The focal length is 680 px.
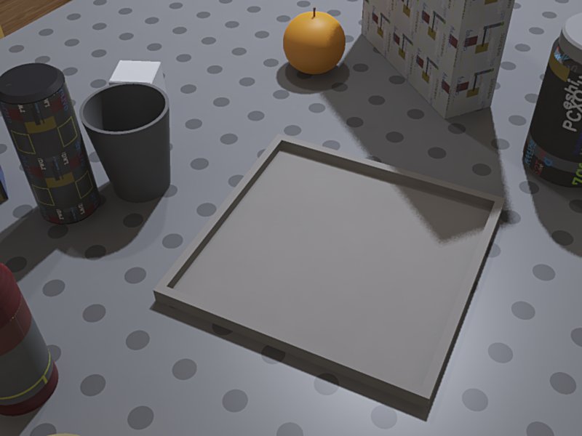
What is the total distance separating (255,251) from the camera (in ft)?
1.835

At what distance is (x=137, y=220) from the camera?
59.2 cm

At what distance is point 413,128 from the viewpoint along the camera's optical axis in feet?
2.223

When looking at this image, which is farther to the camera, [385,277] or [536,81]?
[536,81]

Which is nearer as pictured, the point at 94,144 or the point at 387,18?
the point at 94,144

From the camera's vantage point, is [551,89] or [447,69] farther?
[447,69]

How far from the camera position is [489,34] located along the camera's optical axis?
635mm

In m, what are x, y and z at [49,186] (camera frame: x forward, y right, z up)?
(0.554, -0.198, 0.026)

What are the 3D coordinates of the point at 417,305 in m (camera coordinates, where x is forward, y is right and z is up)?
(0.516, 0.097, -0.067)

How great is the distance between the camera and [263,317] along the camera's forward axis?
0.511m

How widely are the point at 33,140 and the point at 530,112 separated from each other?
478 millimetres

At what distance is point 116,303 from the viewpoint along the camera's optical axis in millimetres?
528

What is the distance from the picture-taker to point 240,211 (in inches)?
23.38

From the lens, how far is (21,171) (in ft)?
2.107

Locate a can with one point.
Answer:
(49, 142)

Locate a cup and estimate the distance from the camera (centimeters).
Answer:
[134,150], 55.7 centimeters

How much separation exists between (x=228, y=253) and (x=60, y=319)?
0.459 ft

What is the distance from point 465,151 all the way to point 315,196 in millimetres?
159

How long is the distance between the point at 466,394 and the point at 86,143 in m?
0.430
